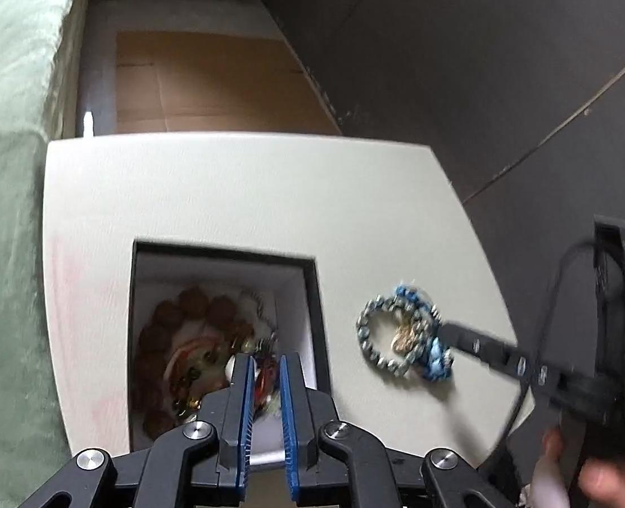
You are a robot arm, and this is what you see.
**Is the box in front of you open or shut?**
The box is open, with its contents showing.

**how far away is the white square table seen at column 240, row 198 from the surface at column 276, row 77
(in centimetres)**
Going straight from the surface at column 276, row 77 to the white square table seen at column 240, row 198 covers 101.7 centimeters.

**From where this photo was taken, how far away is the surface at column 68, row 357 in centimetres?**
The surface at column 68, row 357 lies at roughly 15.9 centimeters from the camera.

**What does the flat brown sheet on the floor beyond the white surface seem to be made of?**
Cardboard

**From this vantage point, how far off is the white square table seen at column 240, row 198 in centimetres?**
The white square table seen at column 240, row 198 is at a depth of 26.9 centimeters.

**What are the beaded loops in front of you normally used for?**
Wearing as jewellery

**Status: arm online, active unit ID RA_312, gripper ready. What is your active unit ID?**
RA_312

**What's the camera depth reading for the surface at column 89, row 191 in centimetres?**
Seen from the camera, the surface at column 89, row 191 lies at a depth of 20.9 centimeters.

